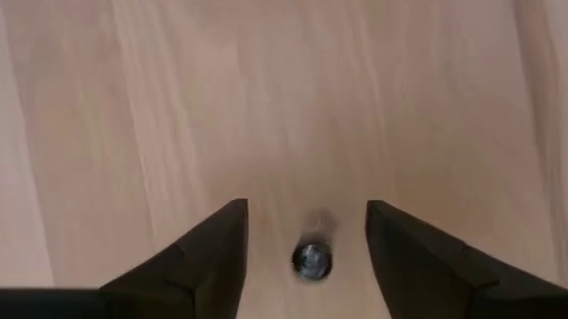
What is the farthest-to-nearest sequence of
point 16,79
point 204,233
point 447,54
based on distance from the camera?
point 16,79 > point 447,54 > point 204,233

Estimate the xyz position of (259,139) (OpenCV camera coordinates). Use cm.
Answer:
(-0.9, -0.7, 12.9)

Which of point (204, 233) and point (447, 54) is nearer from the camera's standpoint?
point (204, 233)

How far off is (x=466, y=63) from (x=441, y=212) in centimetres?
5.0

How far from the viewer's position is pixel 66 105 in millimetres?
138

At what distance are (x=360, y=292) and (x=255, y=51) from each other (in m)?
0.092

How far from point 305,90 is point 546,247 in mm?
95

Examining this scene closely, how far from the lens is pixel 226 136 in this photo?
13.1 centimetres

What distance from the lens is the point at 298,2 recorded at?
0.410 feet

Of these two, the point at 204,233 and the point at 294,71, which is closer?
the point at 204,233

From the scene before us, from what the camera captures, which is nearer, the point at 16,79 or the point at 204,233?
the point at 204,233

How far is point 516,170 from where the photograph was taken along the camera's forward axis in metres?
0.119

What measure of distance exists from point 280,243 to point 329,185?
1.07 inches

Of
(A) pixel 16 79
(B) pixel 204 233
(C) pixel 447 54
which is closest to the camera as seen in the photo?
(B) pixel 204 233

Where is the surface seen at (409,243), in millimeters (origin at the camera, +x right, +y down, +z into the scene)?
(28, 18, 81)

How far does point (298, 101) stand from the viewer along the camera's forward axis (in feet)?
0.416

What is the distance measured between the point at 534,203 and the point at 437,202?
0.031 metres

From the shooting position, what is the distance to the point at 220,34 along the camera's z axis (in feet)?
0.423

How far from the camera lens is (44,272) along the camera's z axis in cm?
14.3

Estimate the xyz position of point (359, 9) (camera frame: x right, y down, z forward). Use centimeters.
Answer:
(2.6, -5.1, 12.2)

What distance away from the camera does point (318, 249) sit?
0.128 metres

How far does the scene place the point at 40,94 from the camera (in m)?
0.139

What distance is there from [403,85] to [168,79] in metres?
0.083
